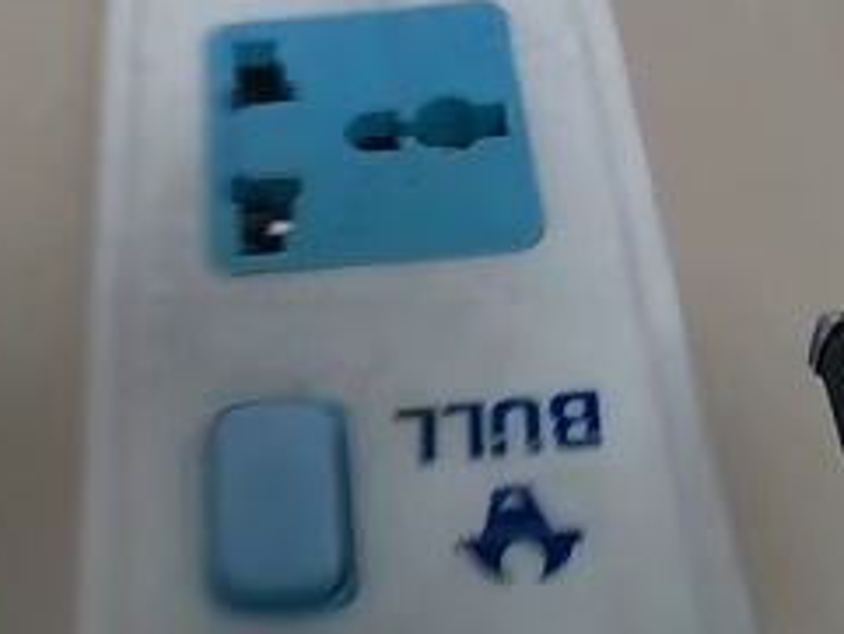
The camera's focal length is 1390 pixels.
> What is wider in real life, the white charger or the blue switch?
The white charger
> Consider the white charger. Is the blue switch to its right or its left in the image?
Left
